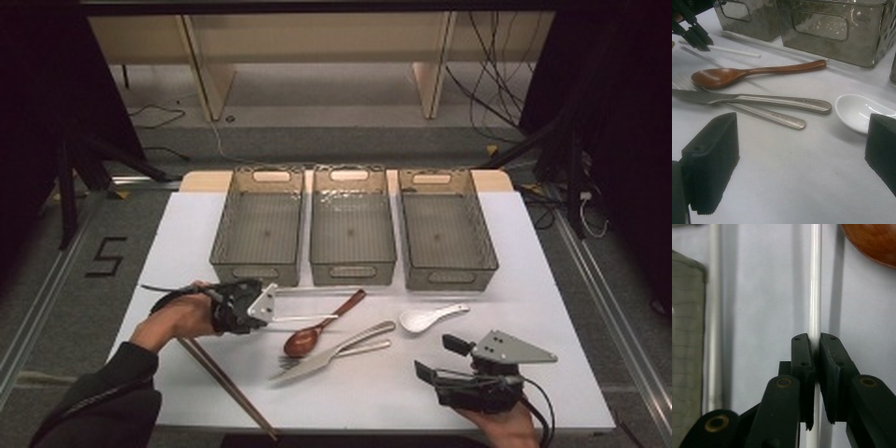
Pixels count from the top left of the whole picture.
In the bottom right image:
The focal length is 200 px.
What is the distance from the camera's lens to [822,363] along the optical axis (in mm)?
91

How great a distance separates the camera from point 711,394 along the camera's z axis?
152mm

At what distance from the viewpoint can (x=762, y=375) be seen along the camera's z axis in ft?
0.45

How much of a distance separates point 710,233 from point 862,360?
0.14 m

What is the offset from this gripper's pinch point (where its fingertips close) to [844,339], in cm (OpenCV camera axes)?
(1.9, -0.6, 0.7)

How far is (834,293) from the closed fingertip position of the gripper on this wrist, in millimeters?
37

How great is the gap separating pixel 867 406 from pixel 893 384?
6.7cm

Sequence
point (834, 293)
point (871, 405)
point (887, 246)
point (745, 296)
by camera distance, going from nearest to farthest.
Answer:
point (871, 405), point (887, 246), point (834, 293), point (745, 296)

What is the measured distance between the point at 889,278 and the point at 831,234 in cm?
4.3

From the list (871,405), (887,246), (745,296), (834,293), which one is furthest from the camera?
(745,296)

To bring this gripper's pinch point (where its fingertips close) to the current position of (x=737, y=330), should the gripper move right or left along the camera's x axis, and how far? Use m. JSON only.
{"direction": "left", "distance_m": 0.049}

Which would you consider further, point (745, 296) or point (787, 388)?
point (745, 296)

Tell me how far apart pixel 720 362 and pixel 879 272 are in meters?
0.12

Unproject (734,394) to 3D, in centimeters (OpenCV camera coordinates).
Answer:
(-3.4, 4.1, 14.6)

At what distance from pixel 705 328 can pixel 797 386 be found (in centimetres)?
10.6

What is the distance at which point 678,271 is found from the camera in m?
0.13

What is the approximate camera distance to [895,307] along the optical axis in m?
0.11

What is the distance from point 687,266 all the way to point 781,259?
6.1 cm

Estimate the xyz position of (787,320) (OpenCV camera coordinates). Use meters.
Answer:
(0.002, -0.010, 0.131)

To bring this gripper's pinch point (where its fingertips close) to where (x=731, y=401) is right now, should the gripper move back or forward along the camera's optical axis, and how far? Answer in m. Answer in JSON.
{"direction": "forward", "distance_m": 0.034}

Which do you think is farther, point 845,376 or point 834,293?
point 834,293

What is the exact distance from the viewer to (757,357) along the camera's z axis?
0.14 metres

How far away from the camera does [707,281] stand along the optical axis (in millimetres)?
151

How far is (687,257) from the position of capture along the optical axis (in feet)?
0.45

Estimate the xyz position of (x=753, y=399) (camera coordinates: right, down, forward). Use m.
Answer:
(-0.021, 0.044, 0.141)

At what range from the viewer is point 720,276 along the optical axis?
14.7cm
